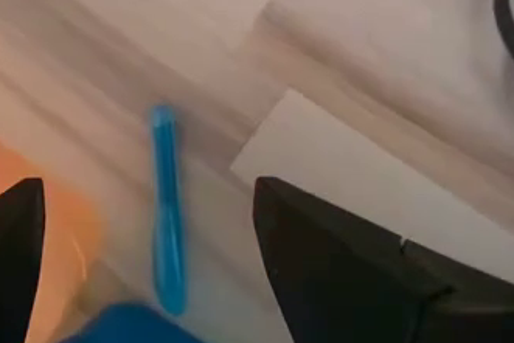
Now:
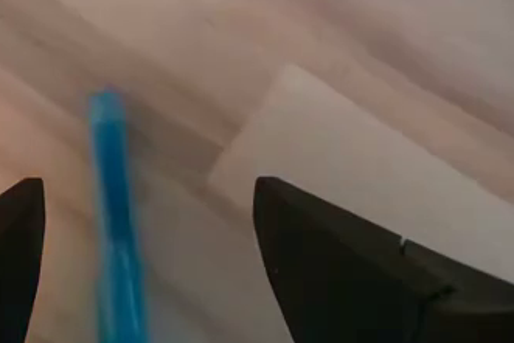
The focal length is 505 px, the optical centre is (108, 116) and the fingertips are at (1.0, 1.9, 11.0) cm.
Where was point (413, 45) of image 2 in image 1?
[380, 78]
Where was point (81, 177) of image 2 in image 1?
[144, 162]
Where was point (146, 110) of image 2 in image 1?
[192, 118]
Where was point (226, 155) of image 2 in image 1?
[244, 150]
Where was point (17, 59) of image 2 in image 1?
[105, 82]
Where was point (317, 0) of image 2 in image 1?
[311, 46]
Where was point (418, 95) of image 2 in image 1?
[382, 112]
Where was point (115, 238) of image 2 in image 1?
[165, 202]
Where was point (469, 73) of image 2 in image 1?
[420, 98]
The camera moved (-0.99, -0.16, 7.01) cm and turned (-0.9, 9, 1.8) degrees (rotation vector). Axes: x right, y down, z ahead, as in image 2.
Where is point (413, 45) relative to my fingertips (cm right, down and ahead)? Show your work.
Match in image 1: (380, 78)
Lens distortion: small
Corrected for the turn = (380, 78) rotated by (0.9, -9, -1.8) degrees = (284, 66)
Shift in x = 284 - 413 = -129 px
Pixels from centre = 284 - 108 = 176 px
Depth = (focal length * move right - pixels from centre * move ahead) / shift = (505 * (-0.99) - 176 * 7.01) / (-129) = (-499.95 - 1233.76) / (-129) = -1733.71 / (-129) = 13.4 cm
Right of the camera = (x - centre x) * depth / focal length = (413 - 108) * 13.4 / 505 = 8.1 cm
Down from the camera = (y - centre y) * depth / focal length = (45 - 116) * 13.4 / 505 = -1.9 cm
Offset = (right, down, depth) - fingertips = (8.1, -1.9, 13.4) - (1.0, 1.9, 11.0) = (7.1, -3.8, 2.4) cm
Between the fingers? no
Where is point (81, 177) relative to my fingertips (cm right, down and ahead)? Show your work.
Match in image 1: (144, 162)
Lens distortion: small
Corrected for the turn = (144, 162) rotated by (0.9, -9, -1.8) degrees = (66, 154)
Shift in y = 154 - 177 = -23 px
Pixels from centre = 154 - 116 = 38 px
Depth = (focal length * move down - pixels from centre * move ahead) / shift = (505 * (-0.16) - 38 * 7.01) / (-23) = (-80.8 - 266.38) / (-23) = -347.18 / (-23) = 15.1 cm
Right of the camera = (x - centre x) * depth / focal length = (81 - 108) * 15.1 / 505 = -0.8 cm
Down from the camera = (y - centre y) * depth / focal length = (177 - 116) * 15.1 / 505 = 1.8 cm
Offset = (right, down, depth) - fingertips = (-0.8, 1.8, 15.1) - (1.0, 1.9, 11.0) = (-1.8, -0.1, 4.1) cm
Between the fingers? no
